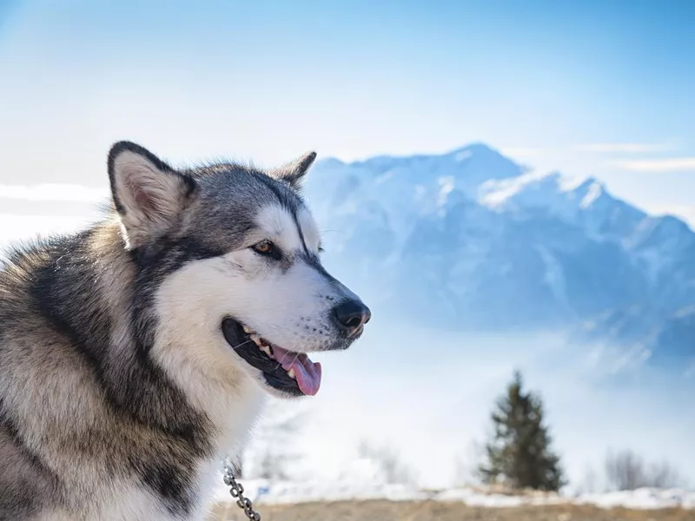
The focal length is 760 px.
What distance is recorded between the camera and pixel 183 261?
12.6ft

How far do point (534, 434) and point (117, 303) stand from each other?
26.5 m

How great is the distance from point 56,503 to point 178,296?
1.10 m

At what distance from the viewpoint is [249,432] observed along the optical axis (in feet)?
14.1

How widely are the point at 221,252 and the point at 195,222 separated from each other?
225mm

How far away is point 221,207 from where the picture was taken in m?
3.97

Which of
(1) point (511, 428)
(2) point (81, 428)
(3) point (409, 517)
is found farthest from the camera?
(1) point (511, 428)

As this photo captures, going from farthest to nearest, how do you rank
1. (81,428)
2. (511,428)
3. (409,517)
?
1. (511,428)
2. (409,517)
3. (81,428)

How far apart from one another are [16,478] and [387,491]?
284 inches

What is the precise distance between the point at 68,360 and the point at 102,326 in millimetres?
236

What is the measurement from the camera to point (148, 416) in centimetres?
378

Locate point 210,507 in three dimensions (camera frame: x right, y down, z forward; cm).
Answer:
(-77, 139, 428)

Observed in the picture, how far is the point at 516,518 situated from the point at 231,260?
549cm

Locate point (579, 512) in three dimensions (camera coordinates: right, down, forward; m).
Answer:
(2.54, 2.77, 8.34)

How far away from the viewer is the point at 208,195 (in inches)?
159

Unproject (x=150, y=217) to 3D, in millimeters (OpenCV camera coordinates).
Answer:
(-1014, -222, 3916)

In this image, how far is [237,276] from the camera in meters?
3.86

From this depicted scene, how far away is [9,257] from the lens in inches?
168

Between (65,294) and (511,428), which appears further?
(511,428)

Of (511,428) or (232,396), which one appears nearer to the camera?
(232,396)

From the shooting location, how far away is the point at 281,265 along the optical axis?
399cm

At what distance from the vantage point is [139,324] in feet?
12.4

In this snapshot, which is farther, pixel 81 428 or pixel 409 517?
pixel 409 517
